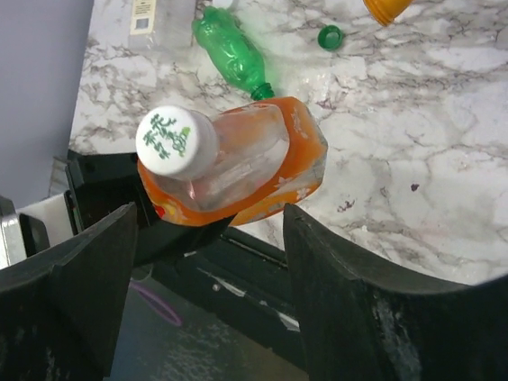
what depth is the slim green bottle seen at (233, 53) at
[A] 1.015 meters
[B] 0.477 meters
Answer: B
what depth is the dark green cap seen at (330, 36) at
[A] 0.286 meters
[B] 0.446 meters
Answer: B
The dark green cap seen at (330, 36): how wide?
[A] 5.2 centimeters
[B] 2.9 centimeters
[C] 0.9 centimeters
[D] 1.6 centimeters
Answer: B
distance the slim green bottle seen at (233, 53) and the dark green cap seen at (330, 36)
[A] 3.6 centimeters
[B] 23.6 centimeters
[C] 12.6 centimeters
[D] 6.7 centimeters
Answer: C
